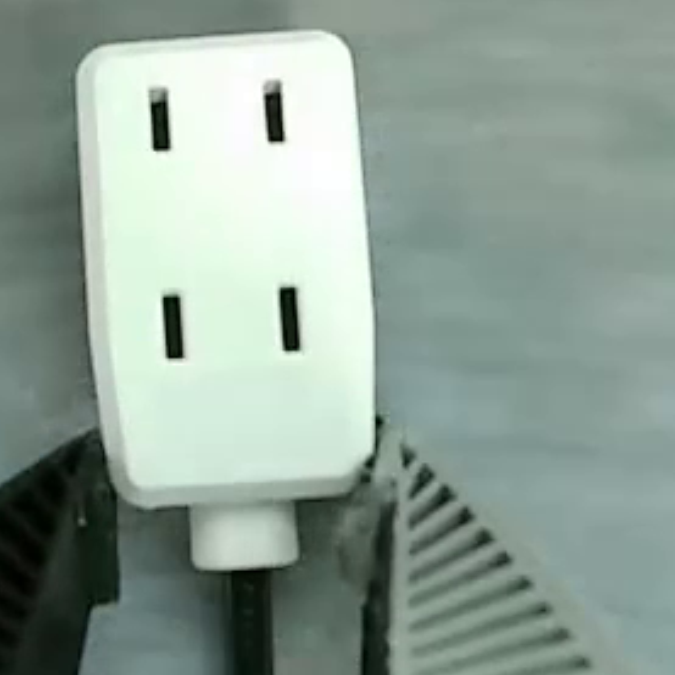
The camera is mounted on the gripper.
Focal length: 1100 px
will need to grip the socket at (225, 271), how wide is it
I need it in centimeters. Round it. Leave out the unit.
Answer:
3
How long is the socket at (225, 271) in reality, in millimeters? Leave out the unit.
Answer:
51
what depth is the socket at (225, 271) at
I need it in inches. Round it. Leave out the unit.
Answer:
5
